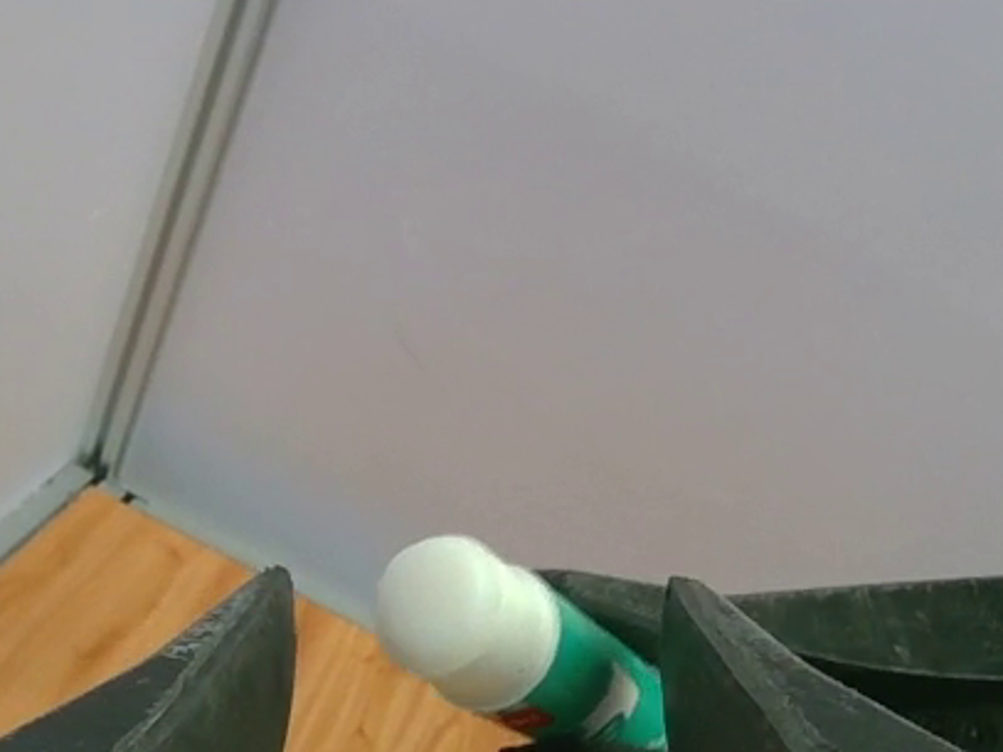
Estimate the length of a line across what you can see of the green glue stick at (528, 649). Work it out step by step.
Real span ≈ 1.7 cm
Opposite edges: (491, 716), (559, 596)
Span in pixels = √((559 - 491)² + (716 - 596)²) = 138 px
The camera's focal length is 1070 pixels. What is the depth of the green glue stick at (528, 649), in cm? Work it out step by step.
Distance = focal length · real span / span in pixels = 1070 · 1.7 / 138 = 13.2 cm
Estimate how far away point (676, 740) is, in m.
0.132
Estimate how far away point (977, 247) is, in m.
0.696
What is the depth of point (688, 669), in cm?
12.7
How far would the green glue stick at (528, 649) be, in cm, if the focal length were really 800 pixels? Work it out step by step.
Distance = focal length · real span / span in pixels = 800 · 1.7 / 138 = 9.9 cm
